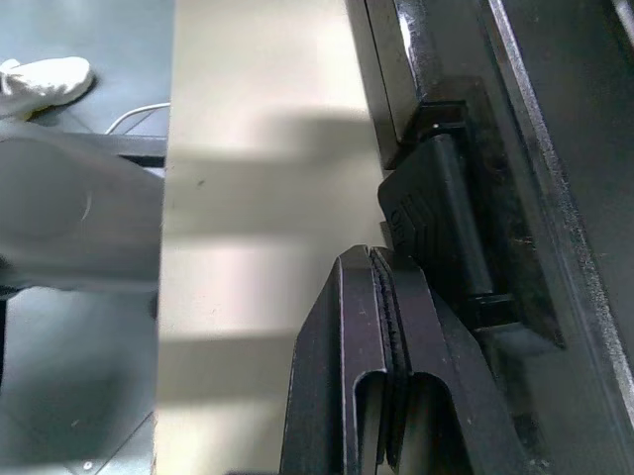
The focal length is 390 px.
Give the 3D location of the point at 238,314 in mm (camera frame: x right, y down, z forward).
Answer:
(-19, 20, 100)

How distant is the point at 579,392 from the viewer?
0.07m

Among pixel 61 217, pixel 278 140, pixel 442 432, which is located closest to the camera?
pixel 442 432

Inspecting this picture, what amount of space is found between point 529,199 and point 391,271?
2.9 cm

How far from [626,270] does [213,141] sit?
0.10 metres

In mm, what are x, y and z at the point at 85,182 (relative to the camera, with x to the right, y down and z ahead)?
(-148, -36, 254)

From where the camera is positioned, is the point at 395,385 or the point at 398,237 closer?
the point at 395,385

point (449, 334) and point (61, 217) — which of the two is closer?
point (449, 334)

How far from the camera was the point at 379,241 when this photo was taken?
11.1 cm

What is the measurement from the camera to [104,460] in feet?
2.16

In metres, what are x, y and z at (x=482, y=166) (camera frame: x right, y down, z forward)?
(0.035, -0.015, 0.080)

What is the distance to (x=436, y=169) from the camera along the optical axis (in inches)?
3.24

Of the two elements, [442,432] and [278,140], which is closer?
[442,432]

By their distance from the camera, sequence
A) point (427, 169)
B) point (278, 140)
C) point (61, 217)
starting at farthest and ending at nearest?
point (61, 217) → point (278, 140) → point (427, 169)

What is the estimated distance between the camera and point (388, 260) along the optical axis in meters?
0.08

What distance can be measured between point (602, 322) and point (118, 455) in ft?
2.63

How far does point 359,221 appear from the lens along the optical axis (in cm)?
11.2

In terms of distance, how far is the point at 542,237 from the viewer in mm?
71

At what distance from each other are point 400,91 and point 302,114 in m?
0.04

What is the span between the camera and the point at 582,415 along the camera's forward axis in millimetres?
66

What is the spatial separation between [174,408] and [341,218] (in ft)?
0.21

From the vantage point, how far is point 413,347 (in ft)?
0.20

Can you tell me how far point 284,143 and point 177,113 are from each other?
33mm
